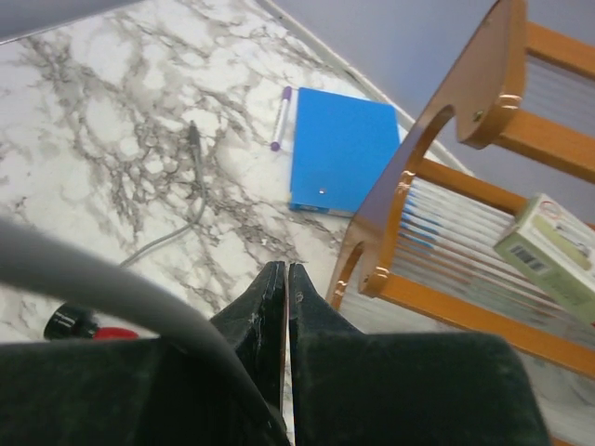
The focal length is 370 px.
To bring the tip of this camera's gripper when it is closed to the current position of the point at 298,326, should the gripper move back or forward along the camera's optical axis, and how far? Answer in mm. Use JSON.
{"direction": "back", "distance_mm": 66}

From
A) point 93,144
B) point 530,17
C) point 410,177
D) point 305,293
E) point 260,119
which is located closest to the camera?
point 305,293

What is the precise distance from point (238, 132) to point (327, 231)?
19.1cm

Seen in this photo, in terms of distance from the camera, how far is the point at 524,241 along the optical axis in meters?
0.281

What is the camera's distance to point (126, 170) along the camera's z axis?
454 millimetres

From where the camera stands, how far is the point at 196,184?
0.463 m

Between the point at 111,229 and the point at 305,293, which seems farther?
the point at 111,229

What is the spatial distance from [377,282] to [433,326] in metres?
0.216

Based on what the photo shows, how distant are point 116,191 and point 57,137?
0.372ft

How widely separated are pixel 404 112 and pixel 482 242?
26.4 centimetres

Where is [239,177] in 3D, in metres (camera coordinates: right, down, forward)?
(-0.080, -0.063, 0.479)

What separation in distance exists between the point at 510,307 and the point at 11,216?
1.940 ft

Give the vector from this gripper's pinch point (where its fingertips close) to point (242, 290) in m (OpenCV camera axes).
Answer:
(-0.060, 0.054, 0.263)

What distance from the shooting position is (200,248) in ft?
1.394

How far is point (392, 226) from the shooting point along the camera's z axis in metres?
0.278

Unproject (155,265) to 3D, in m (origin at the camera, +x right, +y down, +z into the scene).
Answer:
(-0.162, 0.044, 0.406)

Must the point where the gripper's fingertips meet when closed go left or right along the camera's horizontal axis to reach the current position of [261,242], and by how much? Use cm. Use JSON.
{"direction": "left", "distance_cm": 4.1}

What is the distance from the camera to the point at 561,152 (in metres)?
0.173

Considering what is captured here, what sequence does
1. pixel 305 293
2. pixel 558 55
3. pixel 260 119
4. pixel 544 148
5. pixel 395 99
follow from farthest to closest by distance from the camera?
pixel 395 99 → pixel 260 119 → pixel 558 55 → pixel 544 148 → pixel 305 293

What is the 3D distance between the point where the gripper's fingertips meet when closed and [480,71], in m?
0.161

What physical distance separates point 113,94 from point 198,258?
0.277 meters

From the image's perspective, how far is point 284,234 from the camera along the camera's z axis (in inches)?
17.86

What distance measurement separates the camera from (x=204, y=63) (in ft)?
1.847

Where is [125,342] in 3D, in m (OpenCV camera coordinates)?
(-0.016, 0.011, 0.033)

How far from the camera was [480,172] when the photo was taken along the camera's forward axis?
0.562m

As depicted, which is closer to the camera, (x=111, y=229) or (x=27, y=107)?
(x=111, y=229)

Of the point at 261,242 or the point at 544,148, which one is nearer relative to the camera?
the point at 544,148
